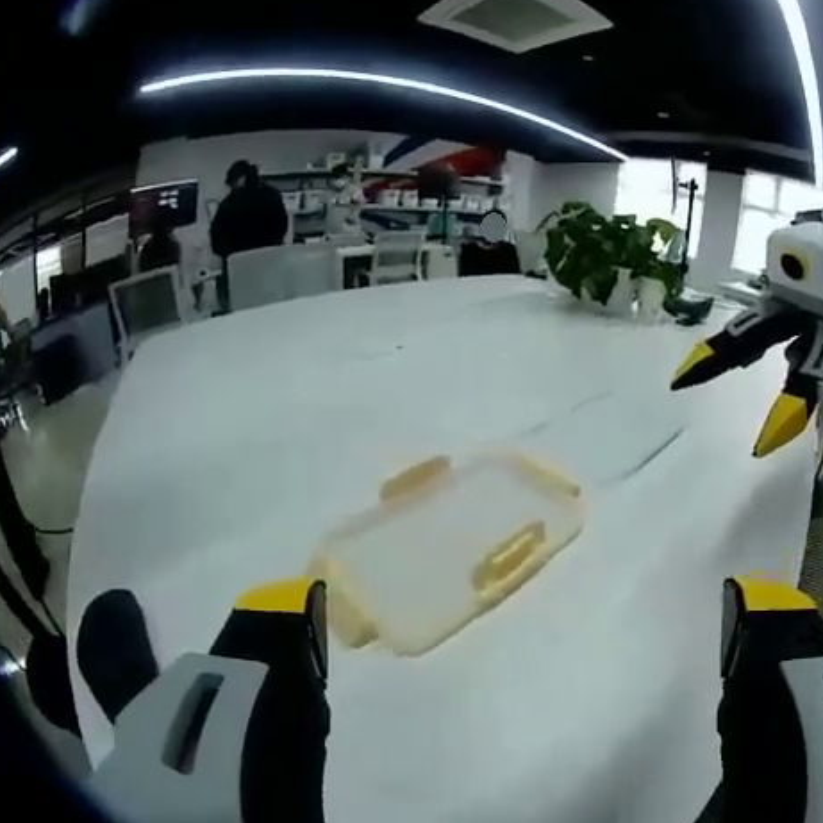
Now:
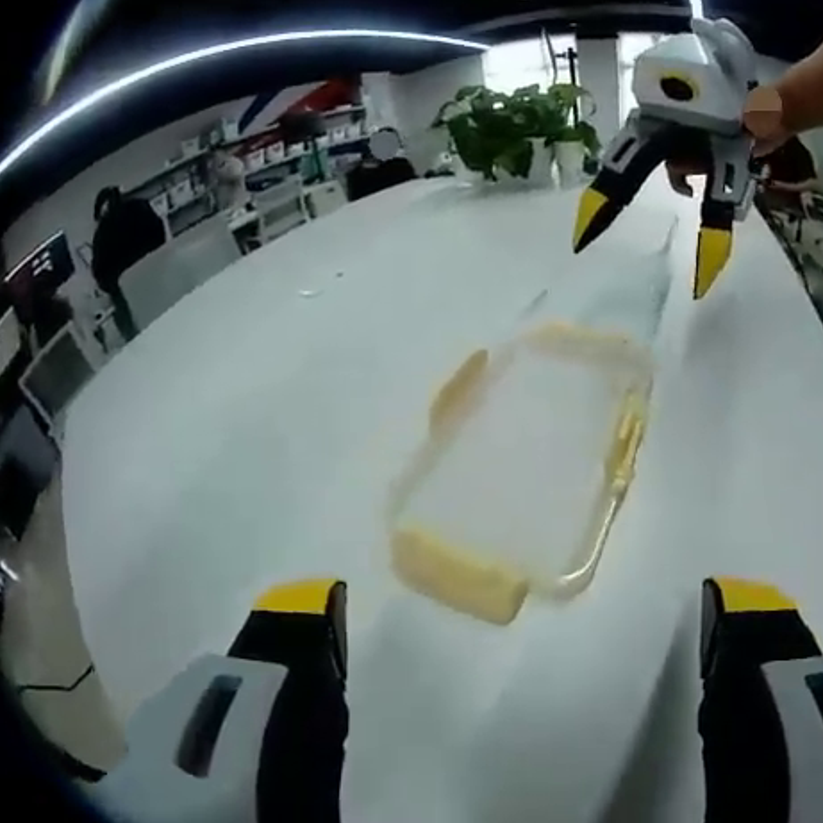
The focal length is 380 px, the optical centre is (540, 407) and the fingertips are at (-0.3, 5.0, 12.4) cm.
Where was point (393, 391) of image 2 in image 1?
[377, 462]
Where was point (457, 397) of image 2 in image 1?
[414, 485]
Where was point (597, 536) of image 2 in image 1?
[450, 627]
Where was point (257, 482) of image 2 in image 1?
[248, 486]
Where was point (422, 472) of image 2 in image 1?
[356, 531]
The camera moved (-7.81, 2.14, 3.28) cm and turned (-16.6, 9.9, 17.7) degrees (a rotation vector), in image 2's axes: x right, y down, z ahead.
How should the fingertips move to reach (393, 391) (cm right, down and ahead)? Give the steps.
Same point in image 1: (377, 462)
Lens distortion: small
Without the rotation = (377, 462) rotated by (16.6, -9.9, -17.7) degrees = (307, 414)
Disparity in x = 307 - 393 = -86 px
Pixels from centre = 307 - 540 = -233 px
Depth = (focal length * move right - pixels from centre * move ahead) / disparity = (380 * (-7.81) - (-233) * 3.28) / (-86) = (-2967.8 - (-764.24)) / (-86) = -2203.56 / (-86) = 25.6 cm
Right of the camera ~ -10.5 cm
Down from the camera ~ -1.1 cm
Offset = (right, down, depth) - fingertips = (-10.5, -1.1, 25.6) - (-0.3, 5.0, 12.4) = (-10.2, -6.1, 13.2) cm
Between the fingers? no
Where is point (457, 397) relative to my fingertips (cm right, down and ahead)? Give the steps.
Same point in image 1: (414, 485)
Lens distortion: small
Without the rotation = (414, 485) rotated by (16.6, -9.9, -17.7) degrees = (357, 423)
Disparity in x = 357 - 457 = -100 px
Pixels from centre = 357 - 540 = -183 px
Depth = (focal length * move right - pixels from centre * move ahead) / disparity = (380 * (-7.81) - (-183) * 3.28) / (-100) = (-2967.8 - (-600.24)) / (-100) = -2367.56 / (-100) = 23.7 cm
Right of the camera = (x - centre x) * depth / focal length = (457 - 540) * 23.7 / 380 = -5.2 cm
Down from the camera = (y - centre y) * depth / focal length = (397 - 407) * 23.7 / 380 = -0.6 cm
Offset = (right, down, depth) - fingertips = (-5.2, -0.6, 23.7) - (-0.3, 5.0, 12.4) = (-4.9, -5.6, 11.3) cm
Between the fingers? no
